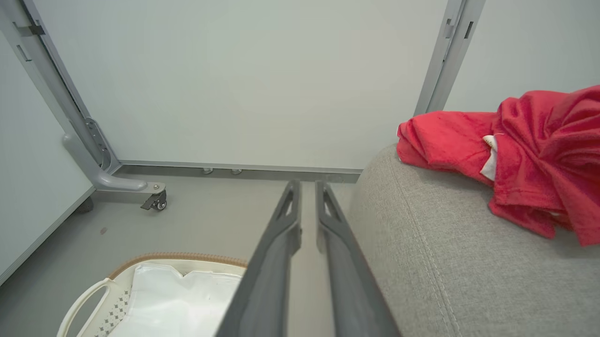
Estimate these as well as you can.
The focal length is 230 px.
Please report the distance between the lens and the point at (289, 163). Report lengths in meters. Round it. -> 0.76 meters
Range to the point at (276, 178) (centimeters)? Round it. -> 84 centimeters
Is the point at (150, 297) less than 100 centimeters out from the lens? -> Yes
